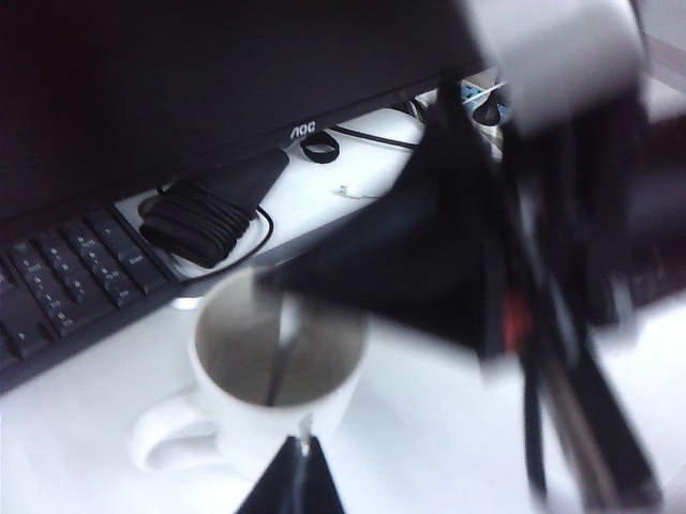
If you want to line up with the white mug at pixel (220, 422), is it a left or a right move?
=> left
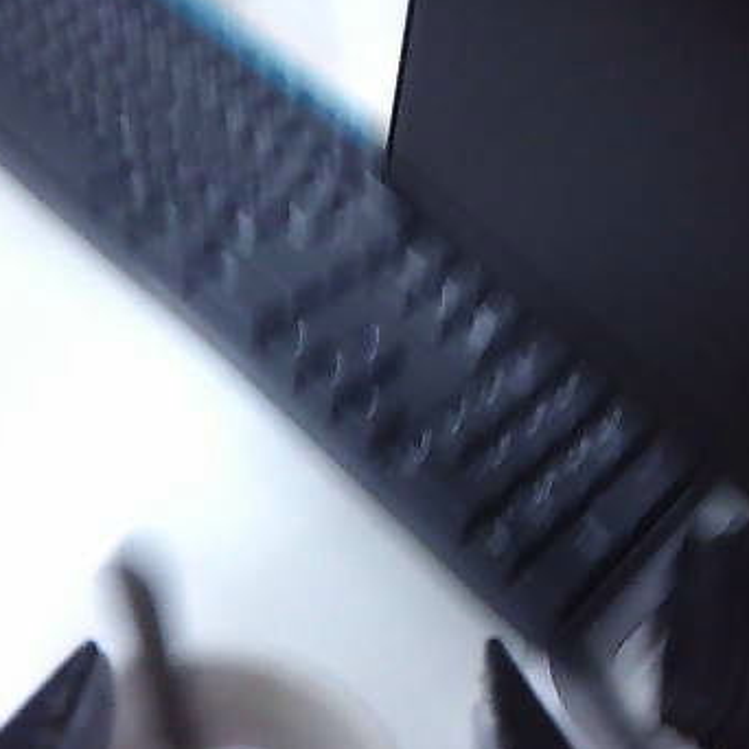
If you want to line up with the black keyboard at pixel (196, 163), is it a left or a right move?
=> left
